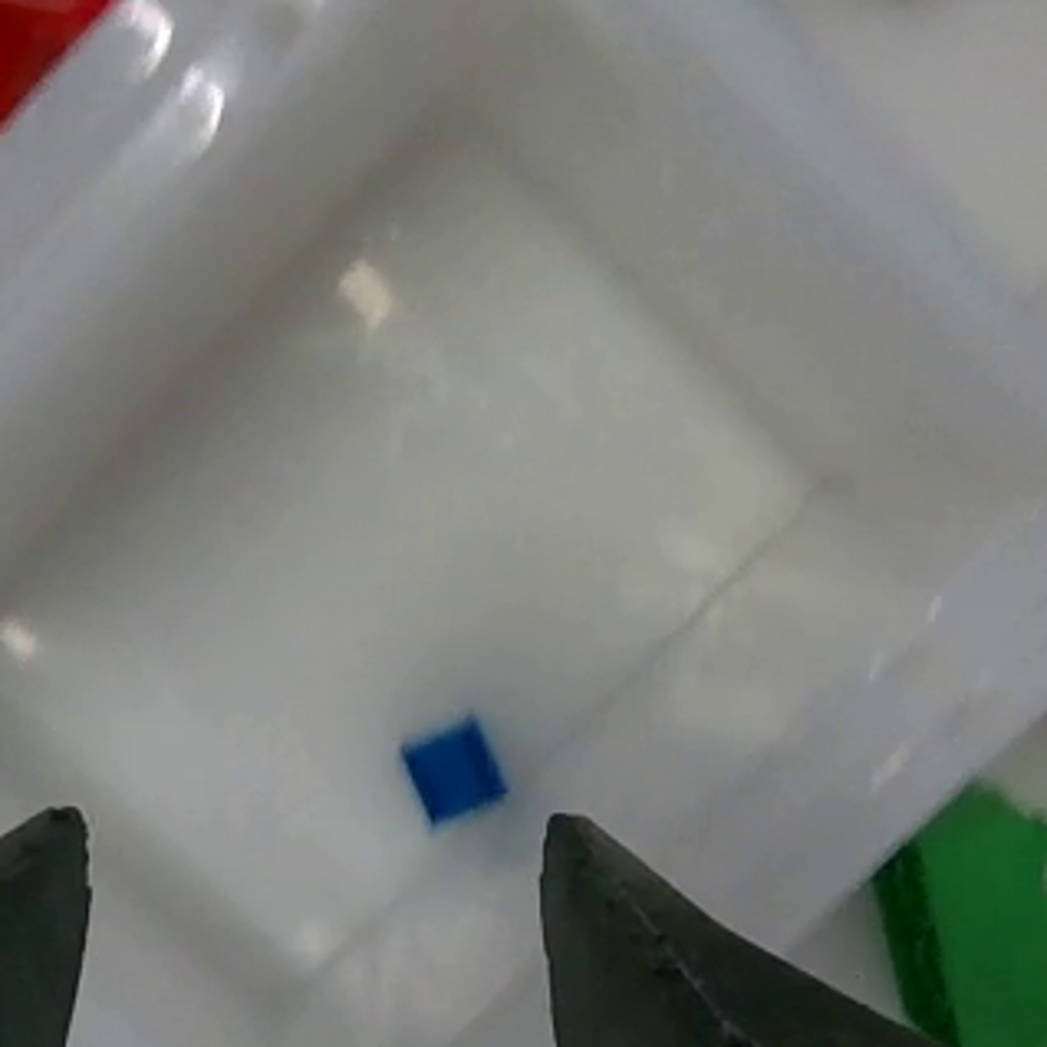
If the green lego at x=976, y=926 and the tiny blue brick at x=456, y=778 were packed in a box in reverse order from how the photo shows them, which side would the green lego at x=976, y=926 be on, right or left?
Left.

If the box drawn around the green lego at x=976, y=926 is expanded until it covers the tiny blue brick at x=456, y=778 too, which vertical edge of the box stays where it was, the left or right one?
Right.

